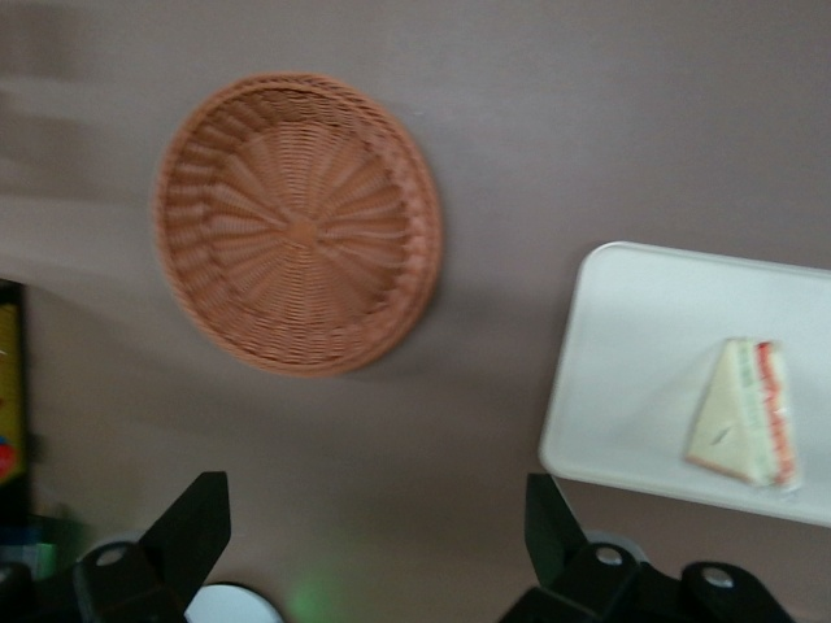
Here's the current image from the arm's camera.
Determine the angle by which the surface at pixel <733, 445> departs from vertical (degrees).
89°
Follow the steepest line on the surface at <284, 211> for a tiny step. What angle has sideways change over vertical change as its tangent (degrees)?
89°
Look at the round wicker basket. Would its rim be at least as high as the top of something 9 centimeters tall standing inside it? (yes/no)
no
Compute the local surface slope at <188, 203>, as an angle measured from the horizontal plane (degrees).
57°
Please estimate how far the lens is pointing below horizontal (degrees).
74°
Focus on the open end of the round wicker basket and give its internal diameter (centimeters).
27 centimeters
